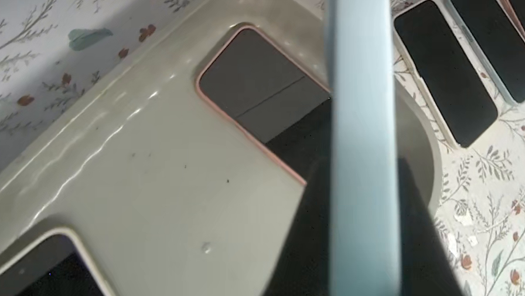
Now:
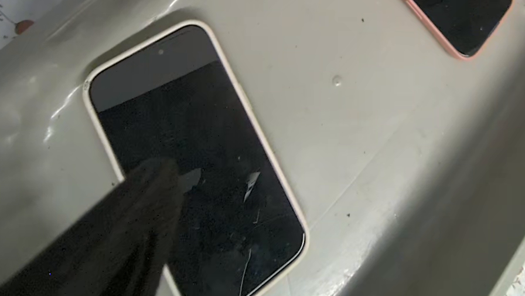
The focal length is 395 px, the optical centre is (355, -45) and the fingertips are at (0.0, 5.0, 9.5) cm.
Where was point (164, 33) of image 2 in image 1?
[26, 250]
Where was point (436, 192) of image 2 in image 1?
out of view
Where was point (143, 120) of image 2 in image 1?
out of view
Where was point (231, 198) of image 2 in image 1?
out of view
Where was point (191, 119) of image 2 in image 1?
out of view
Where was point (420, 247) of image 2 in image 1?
out of view
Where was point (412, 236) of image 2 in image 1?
out of view
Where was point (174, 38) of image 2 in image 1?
[36, 252]
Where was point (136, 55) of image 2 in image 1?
out of view
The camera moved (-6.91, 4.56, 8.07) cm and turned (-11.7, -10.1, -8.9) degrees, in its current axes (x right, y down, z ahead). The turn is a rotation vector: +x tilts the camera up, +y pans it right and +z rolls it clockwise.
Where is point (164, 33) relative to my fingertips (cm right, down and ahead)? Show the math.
Same point in image 1: (26, 250)
Lens distortion: small, but non-square pixels can throw off triangulation
Depth by eye ≈ 23.8 cm
Right of the camera ≈ -11.6 cm
Down from the camera ≈ 4.4 cm
Offset = (right, down, depth) − fingertips = (-11.6, 4.4, 23.8) − (0.0, 5.0, 9.5) = (-11.6, -0.6, 14.3) cm
Is that point where the fingertips would close? no
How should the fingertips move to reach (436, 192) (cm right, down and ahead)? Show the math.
Same point in image 1: out of view, so can't triangulate
Depth by eye ≈ 26.6 cm
Right of the camera ≈ 5.5 cm
Down from the camera ≈ 15.0 cm
Offset = (right, down, depth) − fingertips = (5.5, 15.0, 26.6) − (0.0, 5.0, 9.5) = (5.5, 10.0, 17.1) cm
Is that point where the fingertips would close? no
